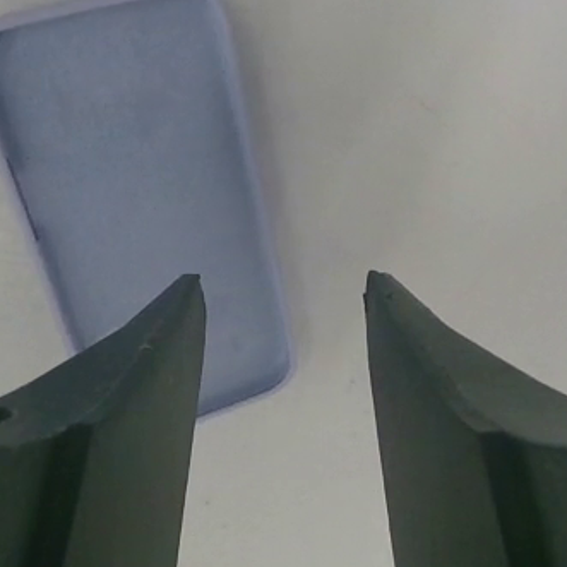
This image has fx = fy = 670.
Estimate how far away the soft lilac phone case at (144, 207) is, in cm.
21.6
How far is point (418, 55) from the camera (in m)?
0.232
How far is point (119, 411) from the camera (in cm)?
8.0
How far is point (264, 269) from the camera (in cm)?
24.1
